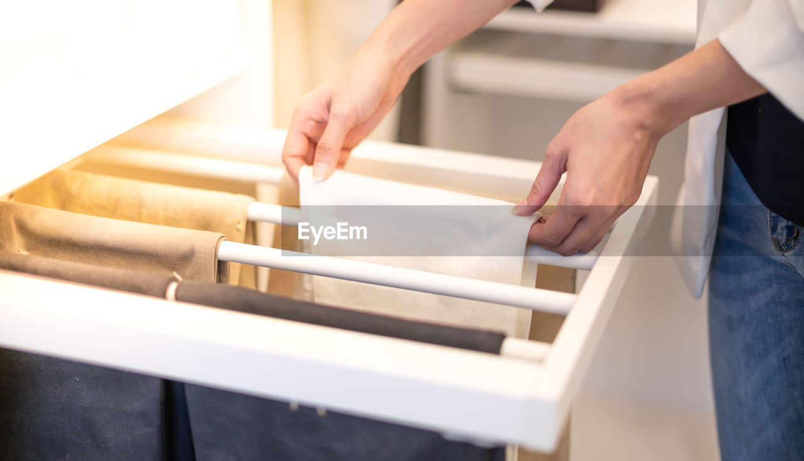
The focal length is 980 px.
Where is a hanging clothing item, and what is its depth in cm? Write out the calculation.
Position in the image: (338, 317)
Endpoints: (176, 288), (502, 346)
Size in pixels = sqrt((502 - 176)^2 + (346 - 288)^2) = 331 px
True size ≈ 21.1 cm
Depth = focal length * true size / size in pixels = 980 * 21.1 / 331 = 62.5 cm
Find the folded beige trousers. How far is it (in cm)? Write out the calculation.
Position in the image: (141, 203)
Endpoints: (16, 191), (245, 220)
Size in pixels = sqrt((245 - 16)^2 + (220 - 191)^2) = 231 px
True size ≈ 18.9 cm
Depth = focal length * true size / size in pixels = 980 * 18.9 / 231 = 80.2 cm
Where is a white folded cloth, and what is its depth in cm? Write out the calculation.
Position in the image: (417, 247)
Endpoints: (301, 213), (533, 281)
Size in pixels = sqrt((533 - 301)^2 + (281 - 213)^2) = 242 px
True size ≈ 19.1 cm
Depth = focal length * true size / size in pixels = 980 * 19.1 / 242 = 77.3 cm
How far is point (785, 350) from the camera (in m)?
0.827
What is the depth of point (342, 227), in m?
0.795
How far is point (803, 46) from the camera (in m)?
0.633
